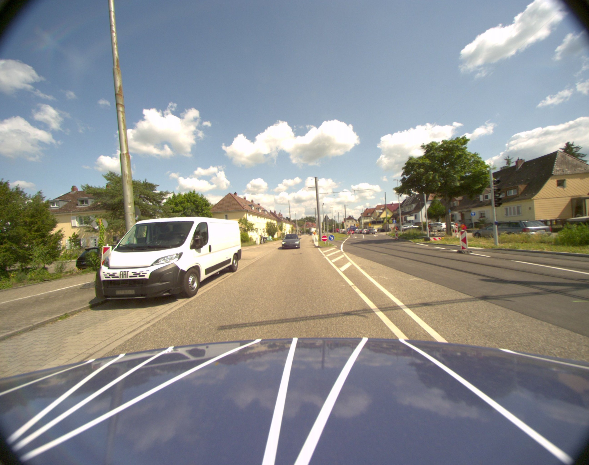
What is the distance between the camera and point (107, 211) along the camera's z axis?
27.7 metres

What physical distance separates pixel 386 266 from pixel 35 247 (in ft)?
51.1

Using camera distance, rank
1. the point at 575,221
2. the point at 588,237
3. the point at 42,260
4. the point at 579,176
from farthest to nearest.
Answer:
the point at 579,176 → the point at 575,221 → the point at 588,237 → the point at 42,260

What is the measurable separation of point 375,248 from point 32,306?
1915 centimetres

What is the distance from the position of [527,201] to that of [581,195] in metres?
5.49

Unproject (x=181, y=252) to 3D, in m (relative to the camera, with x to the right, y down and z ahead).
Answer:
(-2.81, 0.44, 5.09)

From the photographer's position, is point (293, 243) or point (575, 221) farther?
point (575, 221)

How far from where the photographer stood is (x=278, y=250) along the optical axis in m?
20.1

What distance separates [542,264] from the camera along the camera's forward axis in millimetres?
8056

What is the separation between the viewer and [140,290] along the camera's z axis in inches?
176

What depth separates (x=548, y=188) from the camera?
25417 millimetres

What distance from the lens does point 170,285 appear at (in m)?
4.62

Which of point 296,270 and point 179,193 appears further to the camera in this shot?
point 179,193

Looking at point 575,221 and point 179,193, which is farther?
point 179,193

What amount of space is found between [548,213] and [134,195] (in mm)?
51530

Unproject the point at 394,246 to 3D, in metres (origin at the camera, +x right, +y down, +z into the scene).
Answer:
(9.40, 1.10, 19.73)

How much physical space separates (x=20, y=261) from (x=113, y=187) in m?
21.3

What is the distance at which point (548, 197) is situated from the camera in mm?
25424

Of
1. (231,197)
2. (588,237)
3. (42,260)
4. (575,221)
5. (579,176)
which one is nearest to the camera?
(42,260)

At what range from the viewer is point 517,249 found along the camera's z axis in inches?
441

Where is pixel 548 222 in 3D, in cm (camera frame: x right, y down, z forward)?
(2837, -143, 2324)

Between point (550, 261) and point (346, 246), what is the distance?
14773 mm

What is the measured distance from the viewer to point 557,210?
25.4 metres
